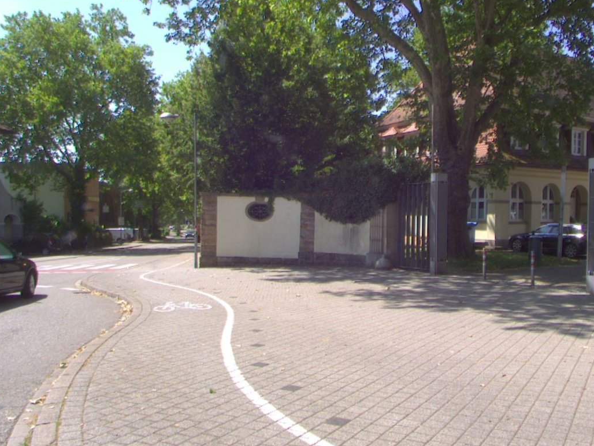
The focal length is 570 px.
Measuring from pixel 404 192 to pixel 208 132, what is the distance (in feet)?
31.9

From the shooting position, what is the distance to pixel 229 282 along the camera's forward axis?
51.1ft

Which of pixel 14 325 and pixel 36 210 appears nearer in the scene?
pixel 14 325

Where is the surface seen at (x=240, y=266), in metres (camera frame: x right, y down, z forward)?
(-2.11, 1.61, 21.73)

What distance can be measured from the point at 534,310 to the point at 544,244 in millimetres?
11564

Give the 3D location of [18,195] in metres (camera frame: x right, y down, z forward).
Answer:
(-21.97, -2.04, 46.32)

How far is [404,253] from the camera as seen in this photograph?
18.8 metres

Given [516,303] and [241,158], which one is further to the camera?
[241,158]

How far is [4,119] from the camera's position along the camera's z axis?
4742 cm

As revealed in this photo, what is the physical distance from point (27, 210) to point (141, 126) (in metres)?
10.6

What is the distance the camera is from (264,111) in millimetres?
21051

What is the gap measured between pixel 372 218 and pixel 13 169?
119 feet

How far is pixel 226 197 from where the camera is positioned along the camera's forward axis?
73.2ft

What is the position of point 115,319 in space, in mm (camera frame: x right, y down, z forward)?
(-3118, 1605, 9957)

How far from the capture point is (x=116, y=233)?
230 ft

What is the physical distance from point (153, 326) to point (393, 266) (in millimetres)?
11937

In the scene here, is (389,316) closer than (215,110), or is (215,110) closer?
(389,316)

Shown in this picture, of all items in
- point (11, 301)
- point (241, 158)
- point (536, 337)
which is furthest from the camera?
point (241, 158)

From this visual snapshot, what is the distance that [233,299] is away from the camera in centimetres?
1184

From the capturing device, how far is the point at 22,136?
4586cm

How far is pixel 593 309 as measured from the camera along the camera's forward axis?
10.4m

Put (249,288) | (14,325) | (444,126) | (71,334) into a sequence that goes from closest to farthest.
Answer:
(71,334) < (14,325) < (249,288) < (444,126)

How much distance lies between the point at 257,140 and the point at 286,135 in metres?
1.28
